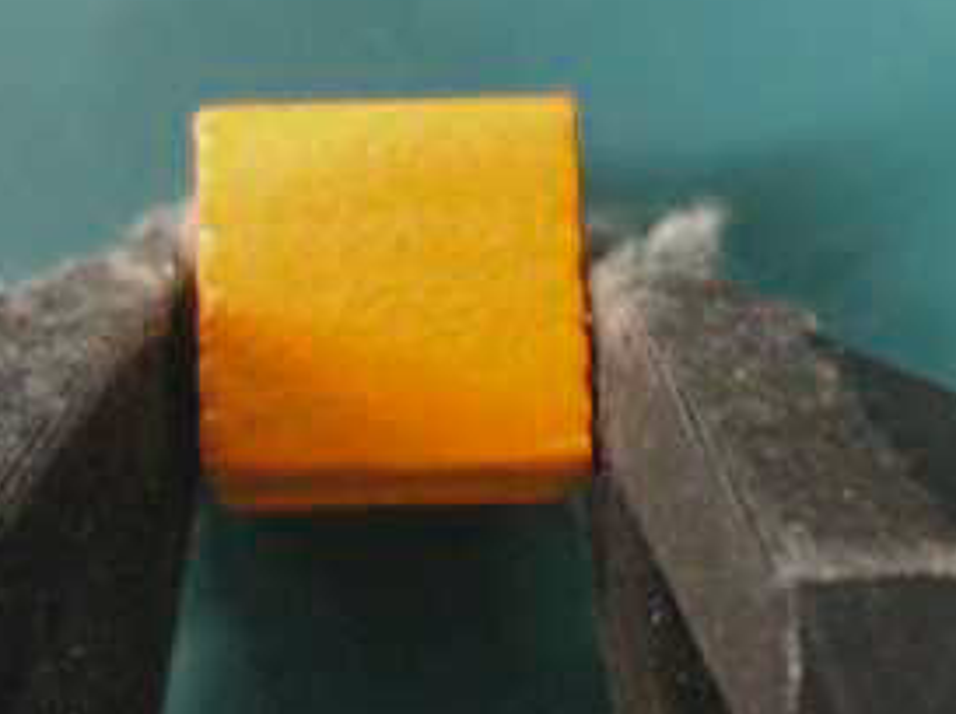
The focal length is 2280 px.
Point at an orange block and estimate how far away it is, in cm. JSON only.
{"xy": [386, 292], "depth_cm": 15.5}
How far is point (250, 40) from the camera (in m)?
0.178
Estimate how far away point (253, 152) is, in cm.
15.6
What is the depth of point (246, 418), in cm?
15.2
